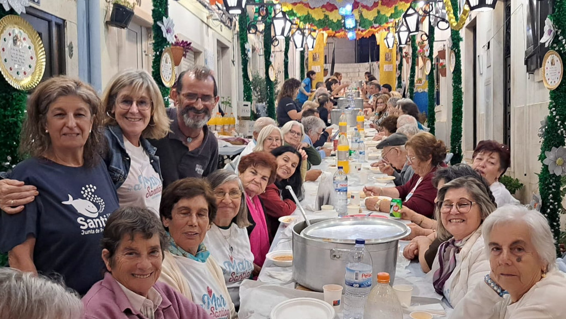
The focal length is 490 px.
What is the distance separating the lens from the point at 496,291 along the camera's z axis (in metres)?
1.52

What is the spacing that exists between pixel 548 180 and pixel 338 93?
11.3m

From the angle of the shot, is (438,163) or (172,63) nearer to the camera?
(438,163)

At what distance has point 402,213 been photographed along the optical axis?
10.5 ft

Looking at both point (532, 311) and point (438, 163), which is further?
point (438, 163)

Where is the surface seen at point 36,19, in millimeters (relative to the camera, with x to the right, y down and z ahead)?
(-2845, -1619, 5776)

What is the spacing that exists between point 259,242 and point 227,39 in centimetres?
1246

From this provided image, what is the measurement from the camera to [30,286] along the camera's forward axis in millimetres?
1052

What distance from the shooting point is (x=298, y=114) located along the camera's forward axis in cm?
771

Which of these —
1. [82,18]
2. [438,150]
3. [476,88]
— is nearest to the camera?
[438,150]

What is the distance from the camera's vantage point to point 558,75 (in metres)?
3.78

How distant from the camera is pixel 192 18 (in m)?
11.4

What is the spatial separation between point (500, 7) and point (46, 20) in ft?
20.8

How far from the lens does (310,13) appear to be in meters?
7.15

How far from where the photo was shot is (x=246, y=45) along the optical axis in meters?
7.97

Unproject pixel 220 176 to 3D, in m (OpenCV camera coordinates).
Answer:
(-0.31, 0.09, 2.46)

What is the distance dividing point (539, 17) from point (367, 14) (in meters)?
2.49

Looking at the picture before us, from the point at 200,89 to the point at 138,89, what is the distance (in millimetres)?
493

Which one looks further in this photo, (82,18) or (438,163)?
(82,18)

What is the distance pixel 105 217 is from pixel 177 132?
1.03m

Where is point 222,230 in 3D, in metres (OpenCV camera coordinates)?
(-0.30, 0.35, 2.42)

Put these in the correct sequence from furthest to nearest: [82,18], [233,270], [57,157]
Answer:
[82,18] > [233,270] > [57,157]

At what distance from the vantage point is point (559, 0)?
3654 mm
